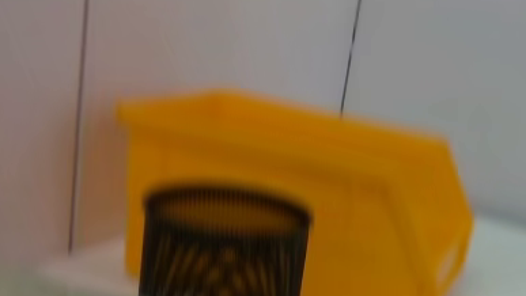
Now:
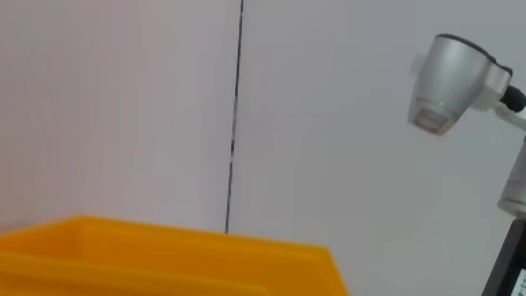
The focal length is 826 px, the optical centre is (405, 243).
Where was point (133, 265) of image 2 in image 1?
[266, 137]
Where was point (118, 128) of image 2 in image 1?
[255, 6]
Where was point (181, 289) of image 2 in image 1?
[317, 161]
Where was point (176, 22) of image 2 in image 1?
out of view
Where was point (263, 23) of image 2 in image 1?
out of view
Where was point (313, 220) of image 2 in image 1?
[426, 108]
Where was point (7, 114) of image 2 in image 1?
out of view
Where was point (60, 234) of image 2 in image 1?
[205, 103]
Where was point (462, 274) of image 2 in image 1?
out of view
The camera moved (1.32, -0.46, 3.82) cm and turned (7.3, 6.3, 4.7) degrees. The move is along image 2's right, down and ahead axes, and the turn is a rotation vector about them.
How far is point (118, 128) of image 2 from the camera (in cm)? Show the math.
In image 1: (255, 6)
Lens distortion: small
Corrected for the turn = (255, 6) rotated by (-7.3, -6.3, -4.7) degrees = (149, 128)
Disparity in x = 149 − 118 = 31 px
Pixels from centre = 149 − 405 = -256 px
Depth = (focal length × move right − pixels from centre × move ahead) ÷ disparity = (826 × 1.32 − (-256) × 3.82) ÷ 31 = (1090.32 − (-977.92)) ÷ 31 = 2068.24 ÷ 31 = 66.7 cm
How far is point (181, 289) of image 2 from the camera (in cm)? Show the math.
In image 1: (317, 161)
Lens distortion: small
Corrected for the turn = (317, 161) rotated by (-7.3, -6.3, -4.7) degrees = (222, 277)
Disparity in x = 222 − 181 = 41 px
Pixels from centre = 222 − 405 = -183 px
Depth = (focal length × move right − pixels from centre × move ahead) ÷ disparity = (826 × 1.32 − (-183) × 3.82) ÷ 41 = (1090.32 − (-699.06)) ÷ 41 = 1789.38 ÷ 41 = 43.6 cm
